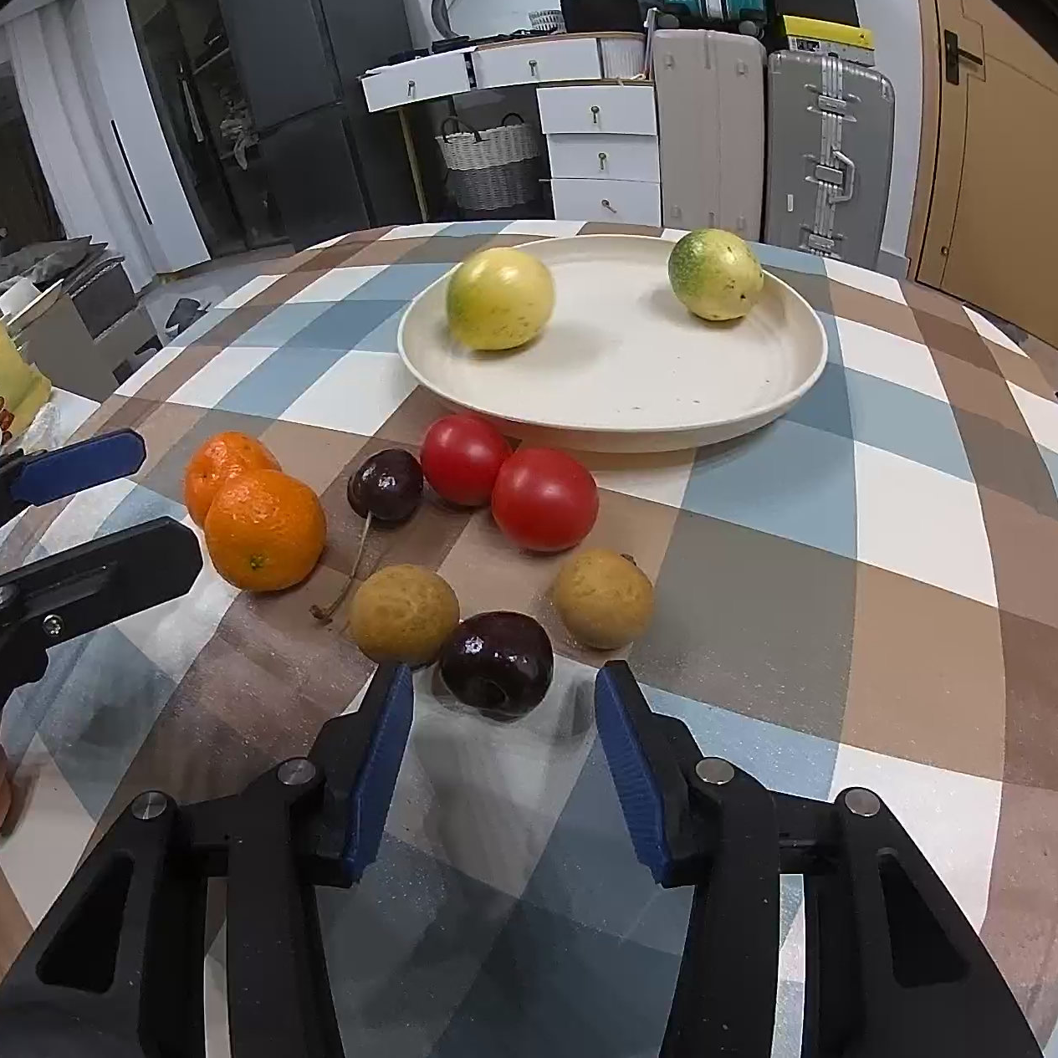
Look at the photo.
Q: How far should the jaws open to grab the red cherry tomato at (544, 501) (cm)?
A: around 3.2 centimetres
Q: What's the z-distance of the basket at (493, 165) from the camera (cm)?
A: around 138.7 centimetres
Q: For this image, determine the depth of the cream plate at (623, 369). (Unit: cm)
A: around 22.1 centimetres
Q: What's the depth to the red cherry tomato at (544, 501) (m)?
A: around 0.150 metres
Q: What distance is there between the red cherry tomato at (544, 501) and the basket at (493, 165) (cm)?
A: around 179.0 centimetres
